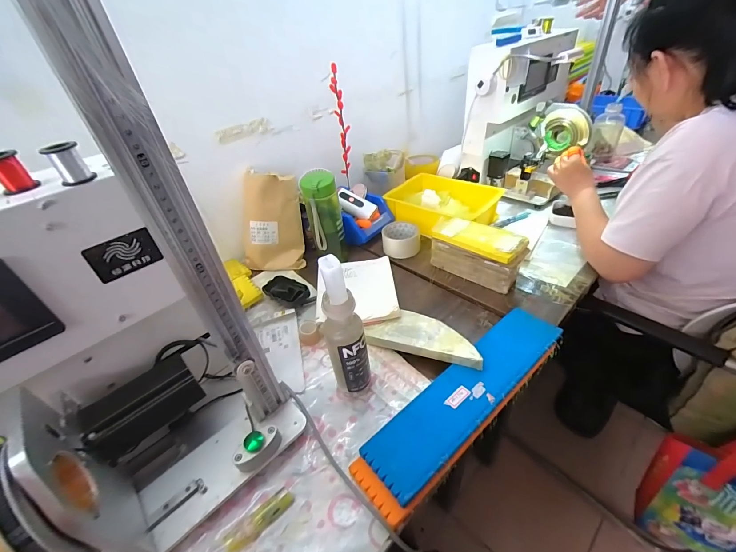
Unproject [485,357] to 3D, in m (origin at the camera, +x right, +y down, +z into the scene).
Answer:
(0.175, 0.121, 0.496)

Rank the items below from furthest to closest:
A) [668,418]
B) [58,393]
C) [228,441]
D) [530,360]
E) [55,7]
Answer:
[668,418], [530,360], [228,441], [58,393], [55,7]

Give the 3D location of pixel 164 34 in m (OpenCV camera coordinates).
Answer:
(-0.311, -0.370, 0.509)

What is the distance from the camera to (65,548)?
0.252 m

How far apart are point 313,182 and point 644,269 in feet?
1.994

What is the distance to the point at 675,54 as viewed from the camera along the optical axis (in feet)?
1.702

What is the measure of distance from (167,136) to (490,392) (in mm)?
652

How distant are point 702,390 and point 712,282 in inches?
8.53

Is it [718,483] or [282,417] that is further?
[718,483]

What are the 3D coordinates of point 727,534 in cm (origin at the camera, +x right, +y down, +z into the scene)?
(65.1, 46.8, 60.3)

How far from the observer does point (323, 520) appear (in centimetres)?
37.6

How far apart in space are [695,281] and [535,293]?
0.244 meters

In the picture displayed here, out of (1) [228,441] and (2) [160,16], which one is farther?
(2) [160,16]

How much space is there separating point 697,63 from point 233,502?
89.6 centimetres

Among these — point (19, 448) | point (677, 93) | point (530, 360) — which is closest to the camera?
point (19, 448)

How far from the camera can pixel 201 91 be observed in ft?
1.925

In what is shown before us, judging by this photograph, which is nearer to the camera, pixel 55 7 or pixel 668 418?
pixel 55 7

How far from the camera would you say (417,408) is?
0.441 metres

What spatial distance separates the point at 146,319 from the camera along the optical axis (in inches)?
15.37

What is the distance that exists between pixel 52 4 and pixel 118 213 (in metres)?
0.206

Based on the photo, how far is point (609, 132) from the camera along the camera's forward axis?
95.9cm

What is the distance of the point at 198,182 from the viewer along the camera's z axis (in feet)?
2.131

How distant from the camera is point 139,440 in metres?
0.400
